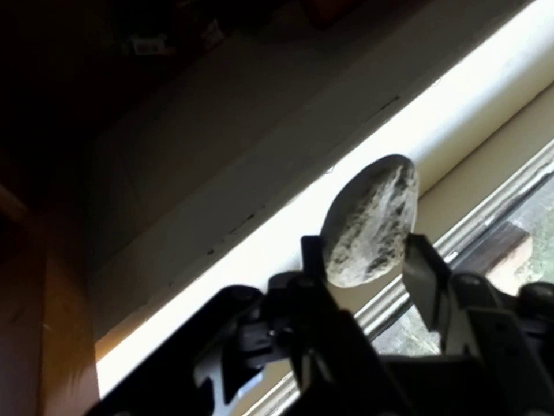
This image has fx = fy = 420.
dist the wooden post @ [68, 347] to the point at [32, 293], in centimetres? about 5.2 centimeters
Give an estimate of the distance between the point at [161, 309] and the point at [438, 199]. Answer in centimetres. about 23.1 centimeters
Assess if the point at [161, 309] is at a larger distance from the camera than the wooden post @ [68, 347]. yes
Measure the point at [356, 237] to the point at [456, 143], straight line. Answer in centimetres. about 23.4 centimeters
Could you work out the distance between the point at [371, 215] and the point at [84, 357], in centimetres? about 19.9 centimeters
Camera-to-point at [456, 143] range, in centimetres? about 34.2 centimeters
Please tell me the depth of the point at [32, 293] as seen from the camera. Answer in centimetres. about 26.9 centimeters
